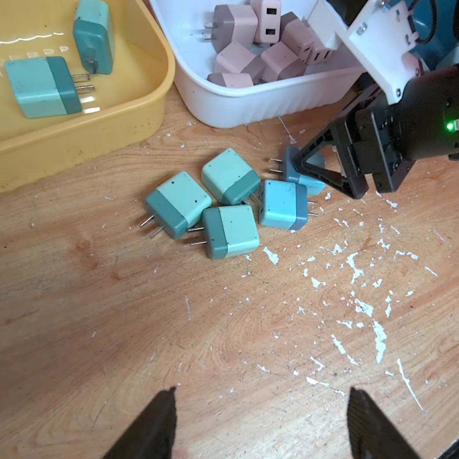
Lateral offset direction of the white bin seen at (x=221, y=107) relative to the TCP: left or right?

Left.

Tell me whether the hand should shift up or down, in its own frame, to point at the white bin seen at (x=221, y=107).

Up.

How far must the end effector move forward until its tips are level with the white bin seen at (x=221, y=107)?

23.6 centimetres.

